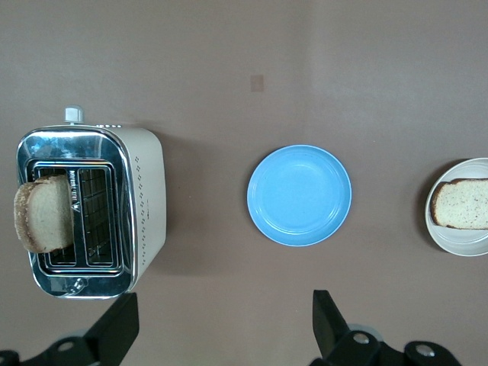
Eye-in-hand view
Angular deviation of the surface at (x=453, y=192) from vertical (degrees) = 87
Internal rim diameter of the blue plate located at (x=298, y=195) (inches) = 7.3
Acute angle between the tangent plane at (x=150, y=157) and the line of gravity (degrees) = 0
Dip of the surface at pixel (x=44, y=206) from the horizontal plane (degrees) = 78
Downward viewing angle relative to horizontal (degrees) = 80
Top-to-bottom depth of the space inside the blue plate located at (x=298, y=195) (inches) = 0.6
